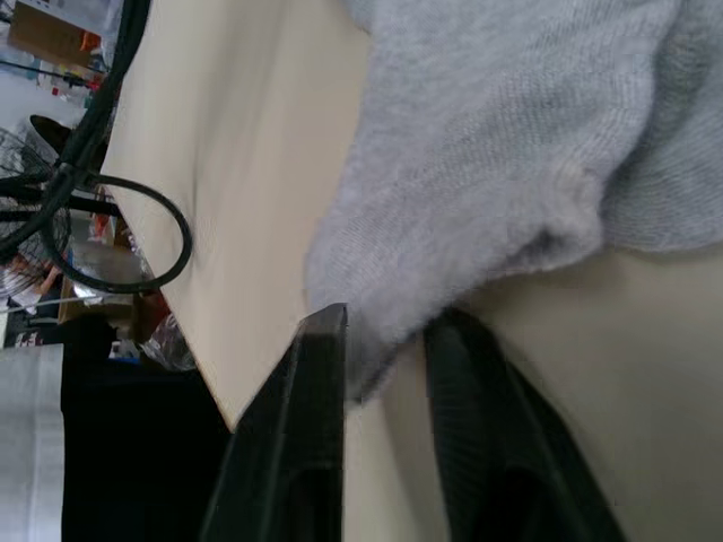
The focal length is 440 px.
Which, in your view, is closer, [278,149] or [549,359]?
[549,359]

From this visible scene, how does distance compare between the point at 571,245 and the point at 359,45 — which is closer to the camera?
the point at 571,245

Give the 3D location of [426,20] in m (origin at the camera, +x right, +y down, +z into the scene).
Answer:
(0.015, -0.058, 0.102)

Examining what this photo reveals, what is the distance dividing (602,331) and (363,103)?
8.1cm

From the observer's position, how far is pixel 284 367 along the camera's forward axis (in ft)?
0.238

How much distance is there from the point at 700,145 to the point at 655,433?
0.143ft

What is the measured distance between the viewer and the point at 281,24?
19.3 cm

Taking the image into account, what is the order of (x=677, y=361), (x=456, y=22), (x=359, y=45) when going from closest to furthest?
1. (x=677, y=361)
2. (x=456, y=22)
3. (x=359, y=45)

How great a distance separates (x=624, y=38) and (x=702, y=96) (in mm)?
14

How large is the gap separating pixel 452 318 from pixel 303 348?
0.089 ft

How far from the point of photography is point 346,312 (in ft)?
0.316

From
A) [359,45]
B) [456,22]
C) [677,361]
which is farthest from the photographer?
[359,45]

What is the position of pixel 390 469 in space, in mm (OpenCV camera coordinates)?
(7, 46, 101)

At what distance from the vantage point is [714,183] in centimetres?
6.0

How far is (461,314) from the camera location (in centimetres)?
8.1

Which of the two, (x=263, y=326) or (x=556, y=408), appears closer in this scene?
(x=556, y=408)

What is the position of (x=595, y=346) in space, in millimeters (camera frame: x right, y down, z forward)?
(40, 13, 75)

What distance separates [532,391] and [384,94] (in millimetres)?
78

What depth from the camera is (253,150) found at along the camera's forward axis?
0.202m

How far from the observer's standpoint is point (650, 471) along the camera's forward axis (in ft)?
0.224

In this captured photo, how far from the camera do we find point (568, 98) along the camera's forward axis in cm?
6.9

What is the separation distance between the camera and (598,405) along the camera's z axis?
0.074 m
